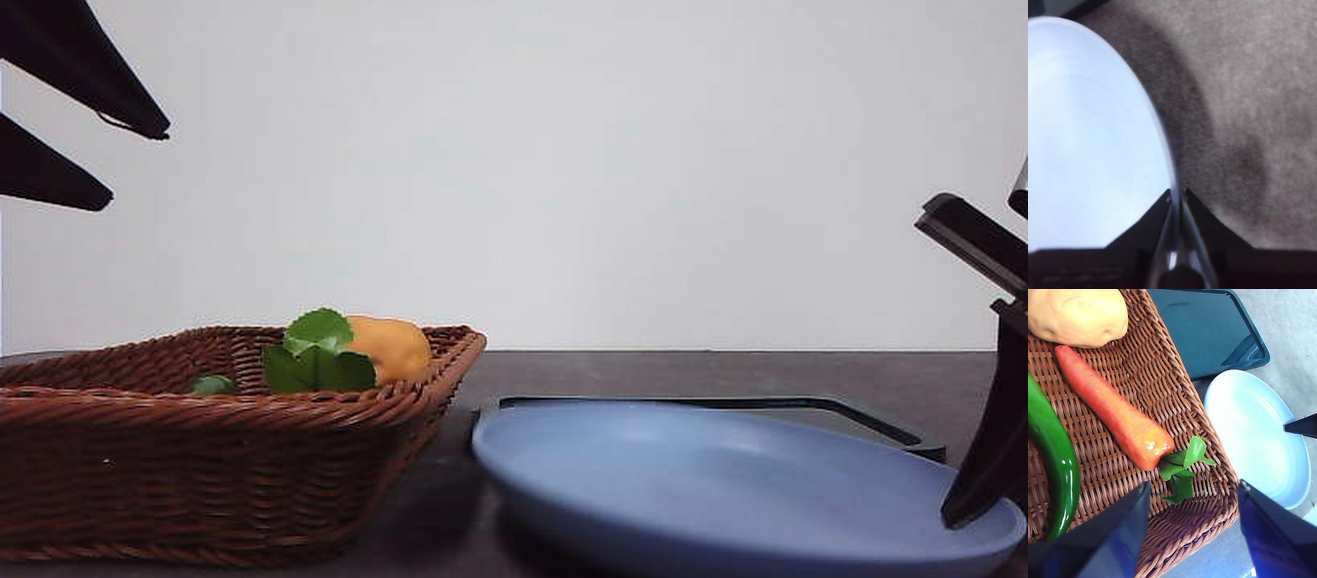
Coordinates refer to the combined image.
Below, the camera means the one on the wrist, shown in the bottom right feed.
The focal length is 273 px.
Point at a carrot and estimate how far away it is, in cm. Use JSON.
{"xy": [1112, 412], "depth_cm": 24.6}
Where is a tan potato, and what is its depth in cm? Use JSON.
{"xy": [1076, 316], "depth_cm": 23.7}
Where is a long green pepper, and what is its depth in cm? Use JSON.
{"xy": [1039, 434], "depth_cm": 20.7}
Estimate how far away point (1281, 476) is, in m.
0.404
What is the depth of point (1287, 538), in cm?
7.1
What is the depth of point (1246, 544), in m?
0.057
